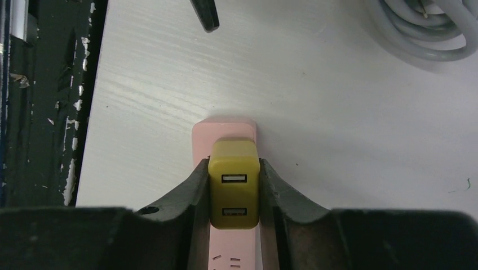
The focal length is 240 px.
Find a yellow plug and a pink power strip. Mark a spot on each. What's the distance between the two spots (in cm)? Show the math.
Yellow plug: pixel (234, 166), depth: about 11.9 cm
Pink power strip: pixel (231, 242), depth: about 18.1 cm
Gap in the image plane: about 6.5 cm
Depth gap = 18.1 - 11.9 = 6.2 cm
Straight-line distance = sqrt(gap in the image plane^2 + depth gap^2) = sqrt(6.5^2 + 6.2^2) = 9.0 cm
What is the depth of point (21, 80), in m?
0.19
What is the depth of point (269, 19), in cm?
17.0
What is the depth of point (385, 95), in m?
0.18
